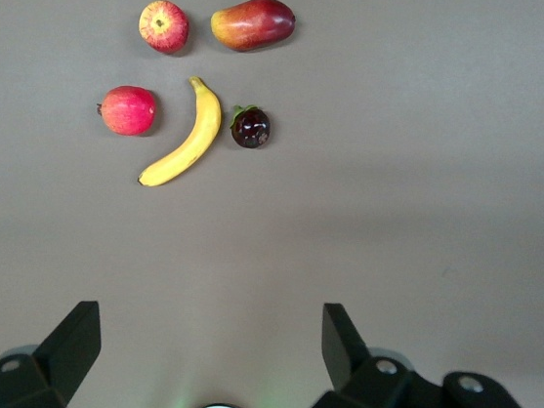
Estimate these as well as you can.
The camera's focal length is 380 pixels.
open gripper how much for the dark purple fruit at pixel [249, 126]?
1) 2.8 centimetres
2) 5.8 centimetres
2) 5.8 centimetres
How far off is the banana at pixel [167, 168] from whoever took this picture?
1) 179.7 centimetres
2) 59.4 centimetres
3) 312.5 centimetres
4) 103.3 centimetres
2) 59.4 centimetres
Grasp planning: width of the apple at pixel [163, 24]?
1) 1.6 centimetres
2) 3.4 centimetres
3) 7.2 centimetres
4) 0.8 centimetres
3) 7.2 centimetres
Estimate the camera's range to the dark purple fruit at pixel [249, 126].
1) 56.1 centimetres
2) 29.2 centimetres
1) 56.1 centimetres
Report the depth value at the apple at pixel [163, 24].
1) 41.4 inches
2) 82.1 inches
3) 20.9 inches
3) 20.9 inches
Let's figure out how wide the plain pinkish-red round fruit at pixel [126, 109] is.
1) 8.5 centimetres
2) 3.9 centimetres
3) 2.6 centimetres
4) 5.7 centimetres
1) 8.5 centimetres
